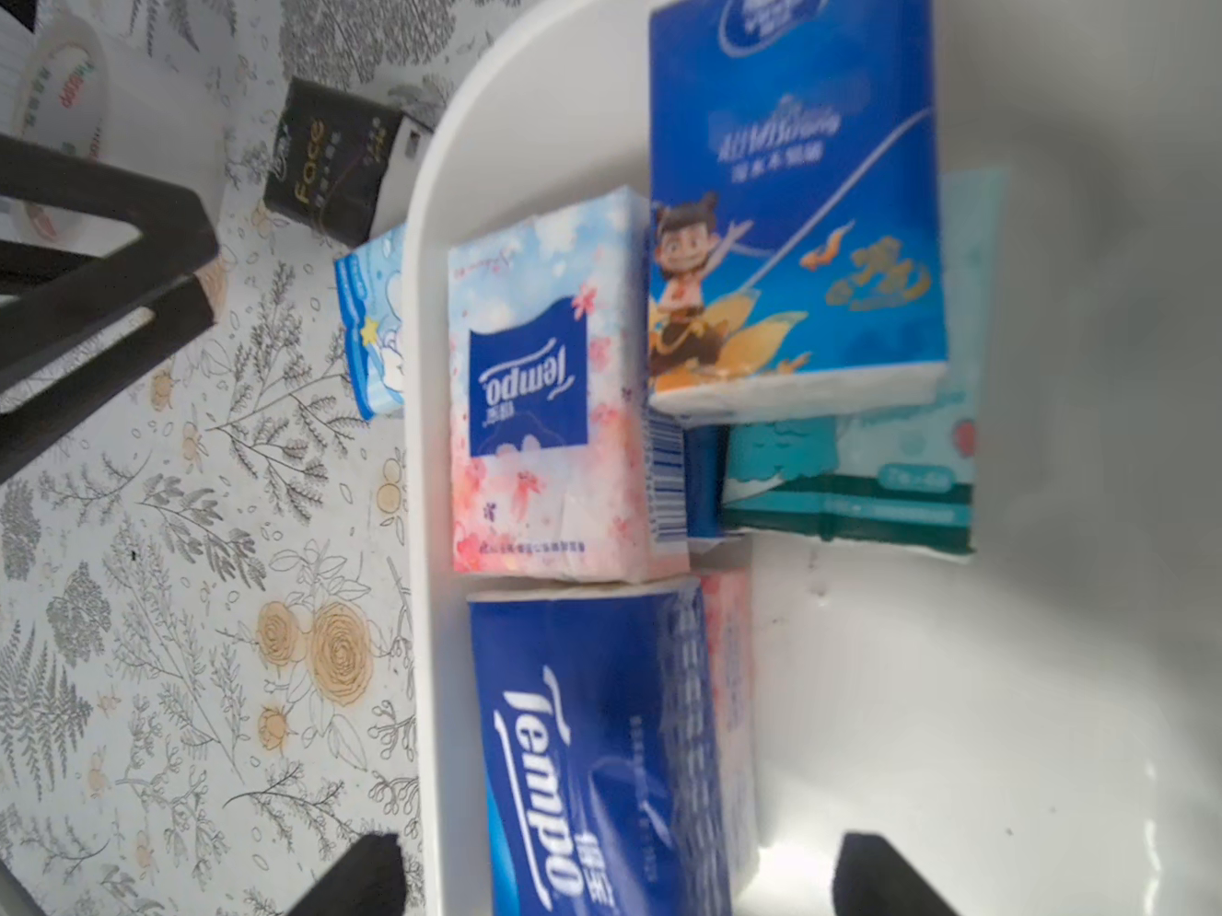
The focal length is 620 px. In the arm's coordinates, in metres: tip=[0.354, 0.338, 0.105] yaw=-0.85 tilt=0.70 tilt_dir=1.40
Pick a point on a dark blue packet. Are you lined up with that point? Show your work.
Dark blue packet: at (595, 787)
Where the gripper would land if it went straight down: (705, 789)
Offset right in the picture ~ -0.018 m
Offset up in the picture ~ 0.002 m
Picture right, in the arm's axes = (cos(yaw), sin(yaw)) = (cos(-0.85), sin(-0.85)) = (0.660, -0.751)
Picture up, in the arm's axes = (-sin(yaw), cos(yaw)) = (0.751, 0.660)
Move = offset right * picture right + offset up * picture up = -0.018 * (0.660, -0.751) + 0.002 * (0.751, 0.660) = (-0.010, 0.015) m
Target = tip + move = (0.354, 0.338) + (-0.010, 0.015) = (0.344, 0.353) m
Length of the move = sqrt((-0.010)**2 + 0.015**2) = 0.018 m
Lined up (within 0.02 m)? 0.018 < 0.02, so yes
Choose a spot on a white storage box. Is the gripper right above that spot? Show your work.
White storage box: at (1131, 632)
Where the gripper would land if it went straight down: (705, 789)
Offset right in the picture ~ 0.079 m
Offset up in the picture ~ 0.031 m
Picture right, in the arm's axes = (cos(yaw), sin(yaw)) = (cos(-0.85), sin(-0.85)) = (0.660, -0.751)
Picture up, in the arm's axes = (-sin(yaw), cos(yaw)) = (0.751, 0.660)
Move = offset right * picture right + offset up * picture up = 0.079 * (0.660, -0.751) + 0.031 * (0.751, 0.660) = (0.075, -0.039) m
Target = tip + move = (0.354, 0.338) + (0.075, -0.039) = (0.429, 0.299) m
Length of the move = sqrt(0.075**2 + (-0.039)**2) = 0.085 m
Lined up (within 0.02 m)? 0.085 >= 0.02, so no
